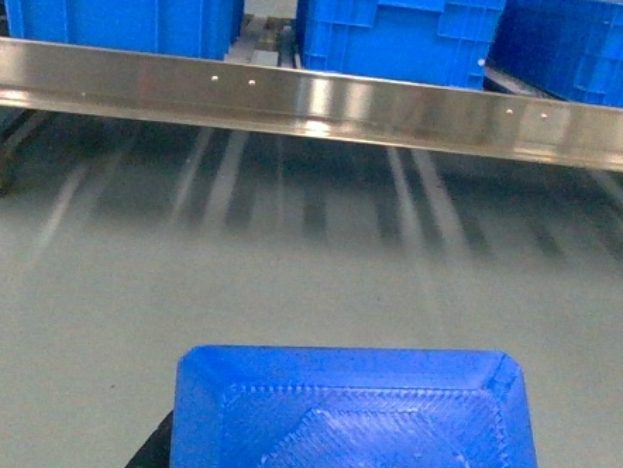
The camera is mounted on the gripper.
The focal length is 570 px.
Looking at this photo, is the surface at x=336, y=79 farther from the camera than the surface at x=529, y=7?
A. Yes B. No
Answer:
B
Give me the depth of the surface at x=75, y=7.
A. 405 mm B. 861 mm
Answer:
B
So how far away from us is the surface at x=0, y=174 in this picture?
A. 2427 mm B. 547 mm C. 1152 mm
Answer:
C
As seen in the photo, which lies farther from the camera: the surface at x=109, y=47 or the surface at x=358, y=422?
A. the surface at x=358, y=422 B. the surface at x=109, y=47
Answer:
B
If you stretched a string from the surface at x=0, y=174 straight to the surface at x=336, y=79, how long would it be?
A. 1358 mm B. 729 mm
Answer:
B
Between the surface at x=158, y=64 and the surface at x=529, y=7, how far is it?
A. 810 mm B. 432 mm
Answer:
A
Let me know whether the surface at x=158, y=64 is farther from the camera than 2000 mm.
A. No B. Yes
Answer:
A
